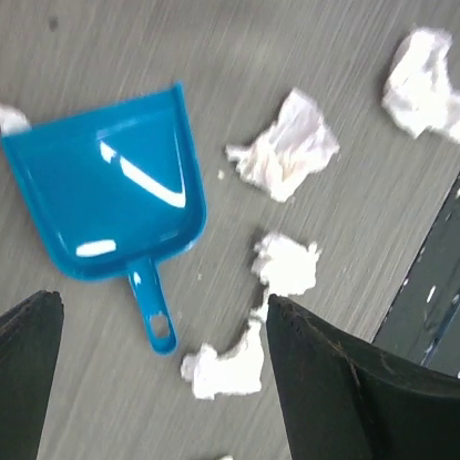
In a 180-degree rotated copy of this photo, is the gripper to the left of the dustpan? Yes.
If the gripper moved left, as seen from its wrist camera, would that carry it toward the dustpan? Yes.
